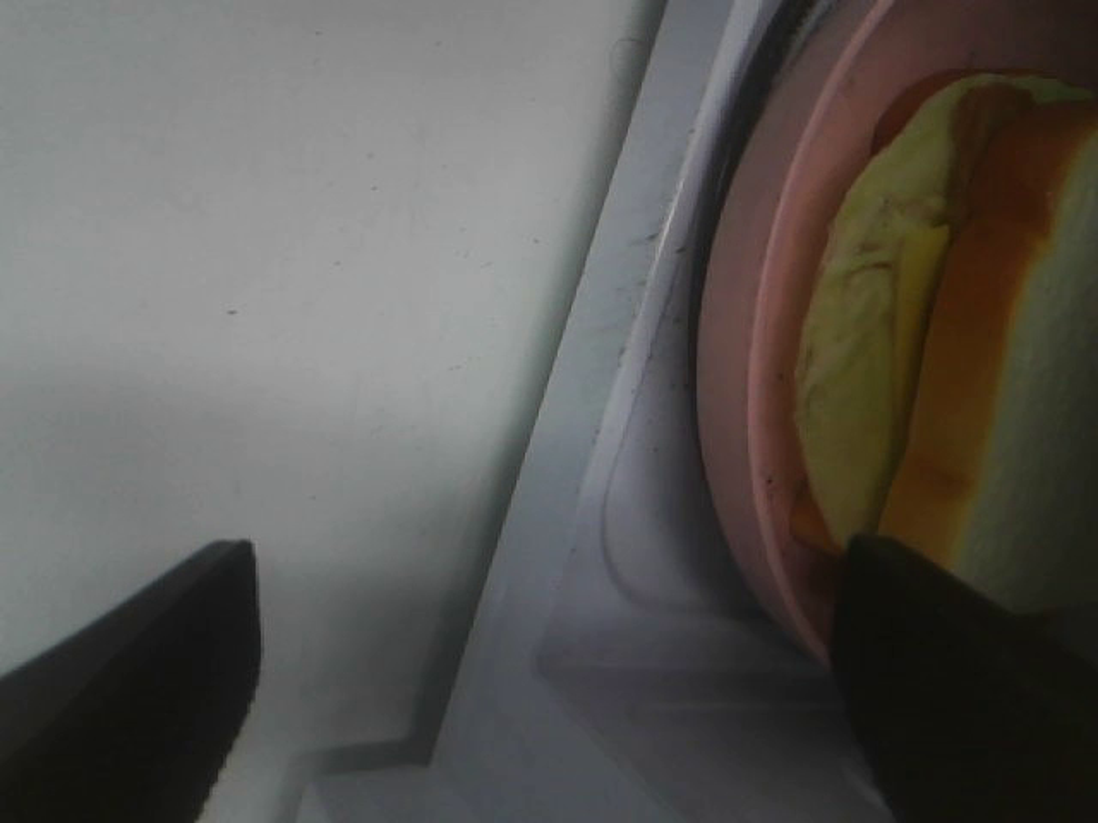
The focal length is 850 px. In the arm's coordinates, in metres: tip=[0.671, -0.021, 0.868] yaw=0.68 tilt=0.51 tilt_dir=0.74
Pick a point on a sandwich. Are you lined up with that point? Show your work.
Sandwich: at (961, 343)
Where the gripper would land: (309, 363)
Gap right in the image ~ 0.144 m
Gap up in the image ~ 0.007 m
Image right, in the arm's axes = (cos(yaw), sin(yaw)) = (cos(0.68), sin(0.68)) = (0.778, 0.629)
Image up, in the arm's axes = (-sin(yaw), cos(yaw)) = (-0.629, 0.778)
Move = gap right * image right + gap up * image up = 0.144 * (0.778, 0.629) + 0.007 * (-0.629, 0.778) = (0.108, 0.096) m
Target = tip + move = (0.671, -0.021) + (0.108, 0.096) = (0.779, 0.075) m
Length of the move = sqrt(0.108**2 + 0.096**2) = 0.144 m
Lined up (within 0.02 m)? 0.144 >= 0.02, so no
